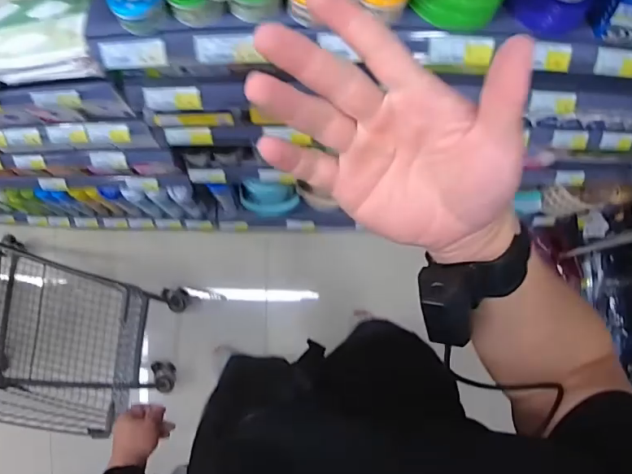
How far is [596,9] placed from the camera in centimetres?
52.5

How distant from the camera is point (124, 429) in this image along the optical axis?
27.05 inches

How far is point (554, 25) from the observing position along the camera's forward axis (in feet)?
1.798

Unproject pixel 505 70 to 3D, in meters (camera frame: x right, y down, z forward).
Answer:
(0.097, -0.080, 0.227)

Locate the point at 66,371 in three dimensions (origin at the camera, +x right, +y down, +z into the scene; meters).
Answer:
(-0.691, 0.403, 1.259)

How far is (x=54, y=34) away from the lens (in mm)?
580

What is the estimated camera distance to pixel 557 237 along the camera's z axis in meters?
1.441

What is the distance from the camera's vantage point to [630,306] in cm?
141.5

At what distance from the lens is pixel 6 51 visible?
0.595m

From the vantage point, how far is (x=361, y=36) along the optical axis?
23.8cm

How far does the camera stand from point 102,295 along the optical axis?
126.7 centimetres

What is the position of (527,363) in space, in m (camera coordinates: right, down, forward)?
(0.176, 0.108, 0.379)
